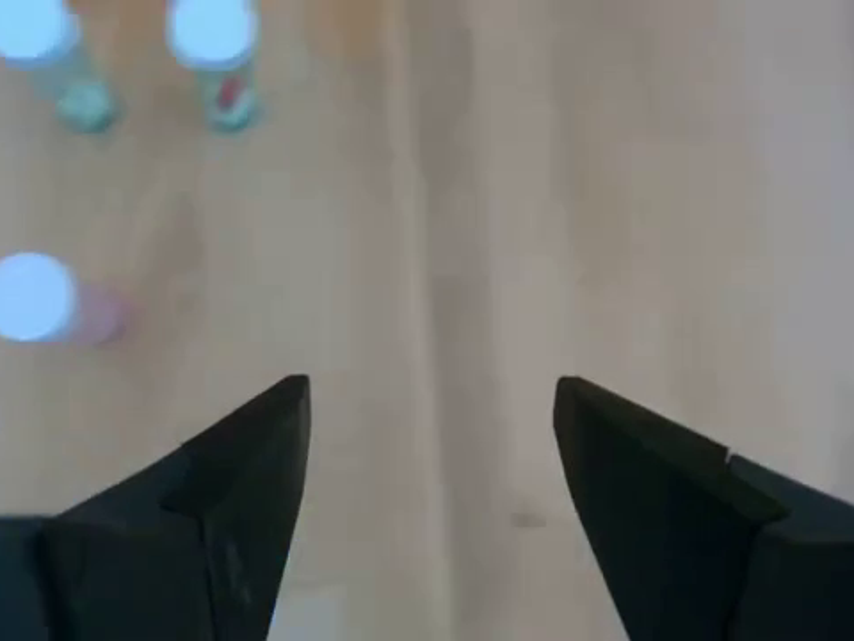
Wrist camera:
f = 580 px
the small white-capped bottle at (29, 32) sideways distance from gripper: 0.12 m left
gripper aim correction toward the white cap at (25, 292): 0.11 m left, 0.00 m up
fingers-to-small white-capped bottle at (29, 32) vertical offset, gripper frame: 0.08 m up
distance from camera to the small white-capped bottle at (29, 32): 0.18 m
